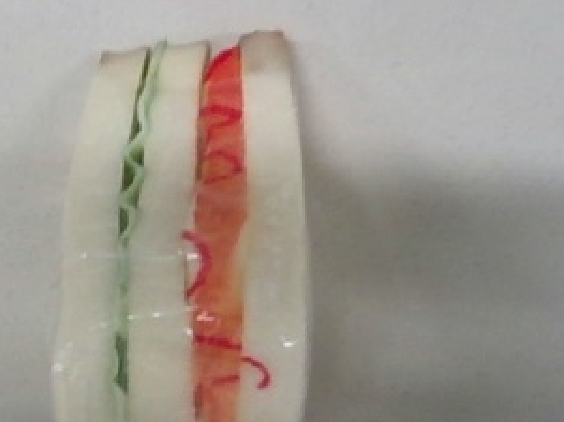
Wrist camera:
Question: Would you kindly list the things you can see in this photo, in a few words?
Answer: A wrapped sandwich, a pale surface

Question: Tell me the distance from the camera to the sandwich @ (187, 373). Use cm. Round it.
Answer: 15

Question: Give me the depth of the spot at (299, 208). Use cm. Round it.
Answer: 16

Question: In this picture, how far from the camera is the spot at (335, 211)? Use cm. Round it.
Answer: 21

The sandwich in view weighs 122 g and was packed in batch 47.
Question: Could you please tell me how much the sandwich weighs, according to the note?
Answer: 122 g

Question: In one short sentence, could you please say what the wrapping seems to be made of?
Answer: It seems to be made of clear plastic film.

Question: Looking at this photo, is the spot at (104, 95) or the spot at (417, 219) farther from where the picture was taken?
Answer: spot at (417, 219)

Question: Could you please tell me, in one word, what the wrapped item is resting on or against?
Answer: Surface

